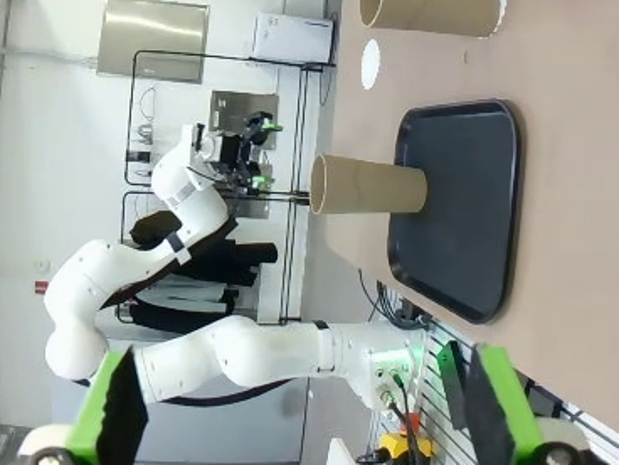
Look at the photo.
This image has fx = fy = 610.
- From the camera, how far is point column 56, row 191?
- 445.8cm
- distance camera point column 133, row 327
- 447.7cm
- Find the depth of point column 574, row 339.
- 54.0cm
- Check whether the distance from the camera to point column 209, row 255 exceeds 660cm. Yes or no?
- no
